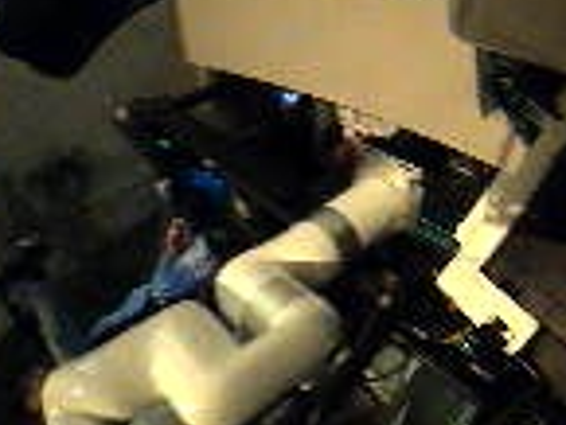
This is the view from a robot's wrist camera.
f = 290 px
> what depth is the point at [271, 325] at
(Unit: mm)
Approximately 298 millimetres.
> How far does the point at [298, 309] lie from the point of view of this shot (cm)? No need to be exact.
Roughly 31 centimetres.
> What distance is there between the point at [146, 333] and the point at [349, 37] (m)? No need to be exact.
Just about 0.43 metres.
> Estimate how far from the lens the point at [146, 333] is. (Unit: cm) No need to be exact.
I'd estimate 30 centimetres.
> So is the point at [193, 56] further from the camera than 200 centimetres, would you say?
no
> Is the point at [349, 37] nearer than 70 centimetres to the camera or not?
yes
